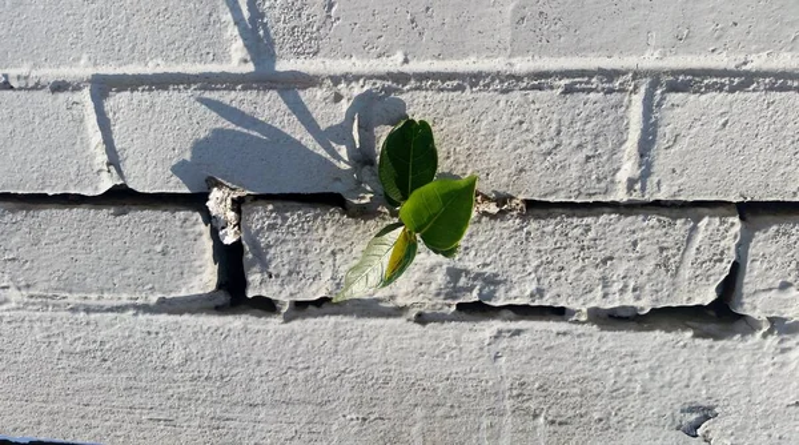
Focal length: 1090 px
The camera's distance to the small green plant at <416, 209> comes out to 17.1 in.
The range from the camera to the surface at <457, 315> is 19.6 in.
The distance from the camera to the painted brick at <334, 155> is 18.1 in.
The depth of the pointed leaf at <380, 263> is 17.8 in.
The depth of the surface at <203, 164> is 18.4 in.
